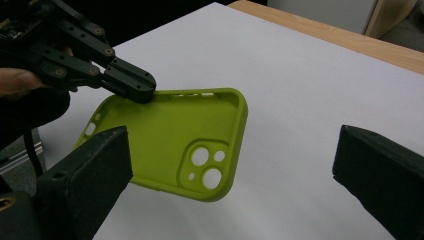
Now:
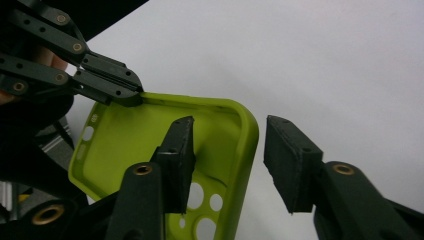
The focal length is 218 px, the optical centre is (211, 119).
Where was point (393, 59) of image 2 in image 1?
[337, 99]
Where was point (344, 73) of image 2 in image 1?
[302, 106]
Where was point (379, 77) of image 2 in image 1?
[328, 111]
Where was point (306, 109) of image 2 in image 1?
[274, 132]
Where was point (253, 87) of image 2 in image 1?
hidden
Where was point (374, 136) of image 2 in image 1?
[327, 154]
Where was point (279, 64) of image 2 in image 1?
[251, 97]
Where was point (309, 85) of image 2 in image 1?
[276, 114]
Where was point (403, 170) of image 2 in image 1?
hidden
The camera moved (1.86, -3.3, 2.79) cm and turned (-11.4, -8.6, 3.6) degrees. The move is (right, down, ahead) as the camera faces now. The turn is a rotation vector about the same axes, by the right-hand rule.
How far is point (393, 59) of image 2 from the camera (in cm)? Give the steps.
Same point in image 1: (337, 99)
Lens distortion: small
With the camera's turn undone = (337, 99) rotated by (11.4, 8.6, -3.6) degrees = (389, 38)
Parallax in y = 38 − 59 = -21 px
Pixels from centre = 38 − 119 = -81 px
Depth = (focal length × move down − pixels from centre × move ahead) / parallax = (218 × (-3.3) − (-81) × 2.79) / (-21) = (-719.4 − (-225.99)) / (-21) = -493.41 / (-21) = 23.5 cm
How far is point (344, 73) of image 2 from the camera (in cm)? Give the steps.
Same point in image 1: (302, 106)
Lens distortion: small
With the camera's turn undone = (302, 106) rotated by (11.4, 8.6, -3.6) degrees = (345, 51)
Parallax in y = 51 − 73 = -22 px
Pixels from centre = 51 − 119 = -68 px
Depth = (focal length × move down − pixels from centre × move ahead) / parallax = (218 × (-3.3) − (-68) × 2.79) / (-22) = (-719.4 − (-189.72)) / (-22) = -529.68 / (-22) = 24.1 cm
